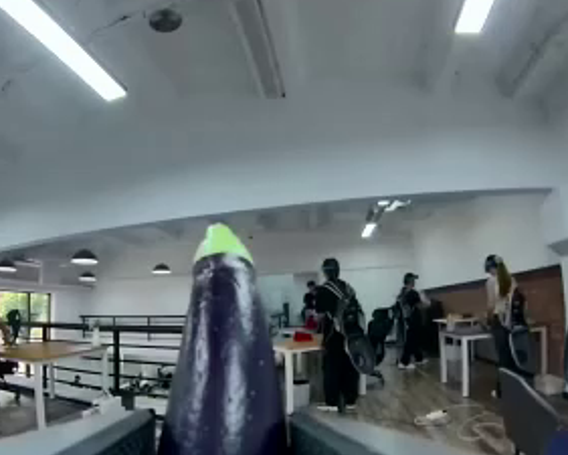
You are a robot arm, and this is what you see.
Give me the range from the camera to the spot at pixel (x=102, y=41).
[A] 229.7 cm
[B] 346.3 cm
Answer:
A
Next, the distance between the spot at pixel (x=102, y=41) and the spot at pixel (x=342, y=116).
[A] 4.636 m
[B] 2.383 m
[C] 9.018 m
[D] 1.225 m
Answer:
B
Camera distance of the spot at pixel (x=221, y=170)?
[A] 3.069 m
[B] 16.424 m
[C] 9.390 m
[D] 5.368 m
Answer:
A
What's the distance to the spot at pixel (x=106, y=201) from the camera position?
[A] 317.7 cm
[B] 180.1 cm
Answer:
A
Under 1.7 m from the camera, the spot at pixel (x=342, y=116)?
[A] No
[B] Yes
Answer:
A
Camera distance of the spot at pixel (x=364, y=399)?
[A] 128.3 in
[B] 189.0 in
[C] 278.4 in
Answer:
A
